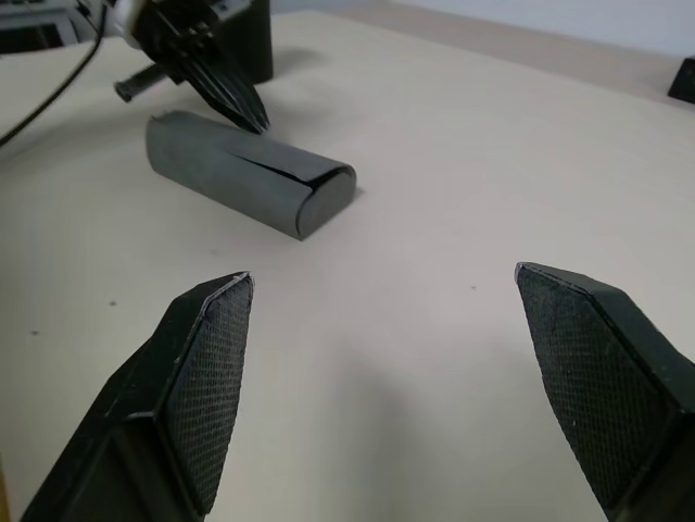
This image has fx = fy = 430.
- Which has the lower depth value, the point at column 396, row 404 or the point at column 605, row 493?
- the point at column 605, row 493
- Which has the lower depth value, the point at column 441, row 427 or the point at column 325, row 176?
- the point at column 441, row 427
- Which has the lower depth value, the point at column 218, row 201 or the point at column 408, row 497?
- the point at column 408, row 497
